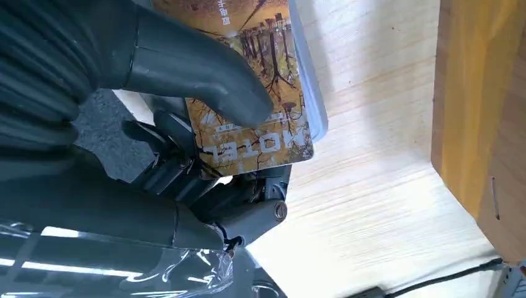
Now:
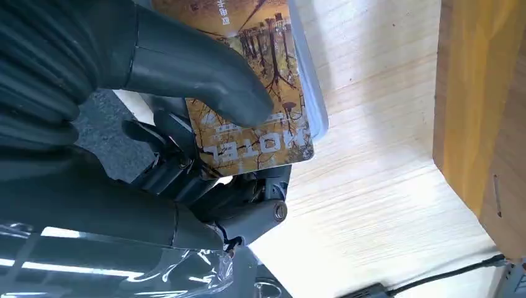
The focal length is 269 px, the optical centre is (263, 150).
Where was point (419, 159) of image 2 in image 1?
[417, 163]
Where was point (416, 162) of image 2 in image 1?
[414, 166]
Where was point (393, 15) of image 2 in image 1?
[393, 19]
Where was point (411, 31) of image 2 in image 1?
[410, 35]
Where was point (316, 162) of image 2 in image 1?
[316, 163]
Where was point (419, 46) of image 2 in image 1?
[418, 49]
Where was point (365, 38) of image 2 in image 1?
[365, 40]
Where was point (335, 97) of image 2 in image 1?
[335, 99]
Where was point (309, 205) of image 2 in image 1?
[307, 207]
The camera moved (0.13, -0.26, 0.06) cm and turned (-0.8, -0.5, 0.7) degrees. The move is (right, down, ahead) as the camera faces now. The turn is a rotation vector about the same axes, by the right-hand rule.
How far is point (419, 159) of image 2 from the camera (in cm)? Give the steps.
Match in image 1: (417, 163)
Lens distortion: small
With the camera's turn undone = (417, 163) rotated by (0.8, 0.5, -0.7) degrees = (420, 157)
Shift in y = 157 - 159 = -2 px, too small to triangulate
Depth by eye: about 26.0 cm
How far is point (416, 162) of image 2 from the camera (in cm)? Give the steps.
Match in image 1: (414, 166)
Lens distortion: small
With the camera's turn undone = (414, 166) rotated by (0.8, 0.5, -0.7) degrees = (417, 160)
Shift in y = 160 - 162 = -2 px, too small to triangulate
Depth by eye: about 26.2 cm
